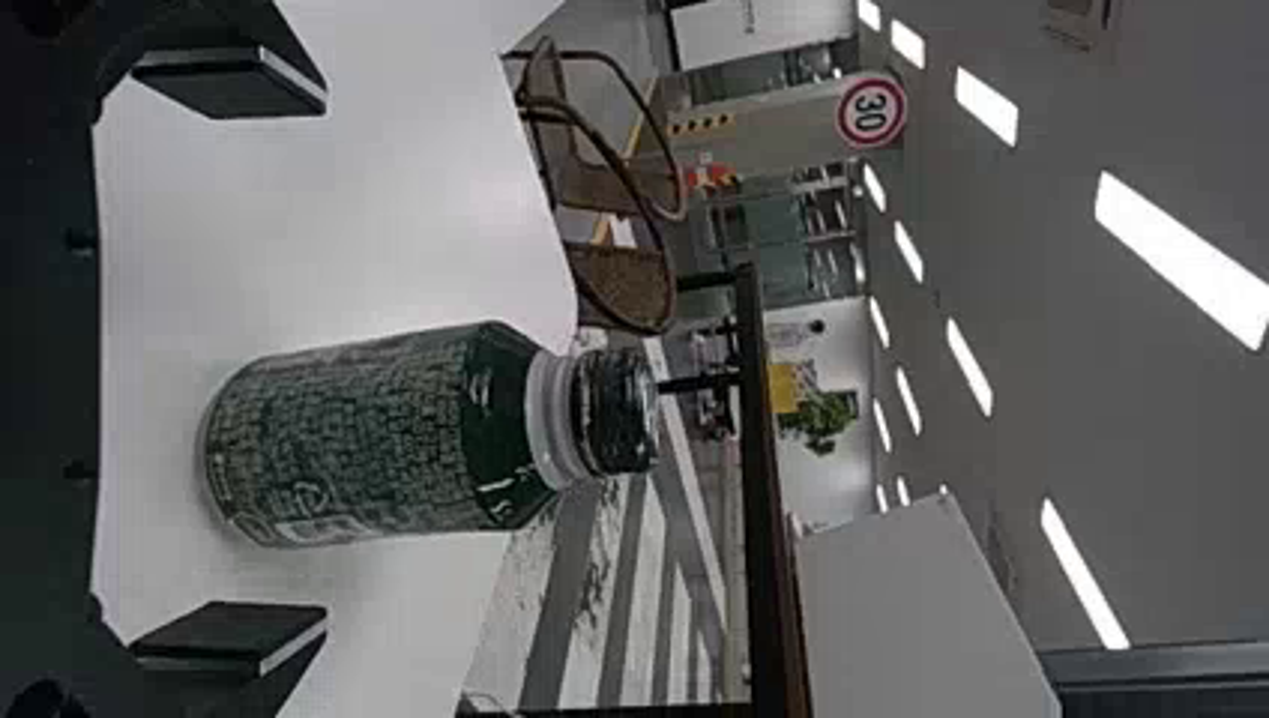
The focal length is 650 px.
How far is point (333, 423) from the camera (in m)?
0.183
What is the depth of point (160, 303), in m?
0.185
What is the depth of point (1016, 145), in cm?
418.5
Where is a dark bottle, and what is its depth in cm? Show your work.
Pixel: (426, 432)
Opposite edges: (204, 455), (657, 410)
Size in pixels = √((657 - 204)² + (455 - 410)²) = 455 px
Physical size ≈ 13.4 cm
Depth = focal length · physical size / size in pixels = 650 · 13.4 / 455 = 19.1 cm
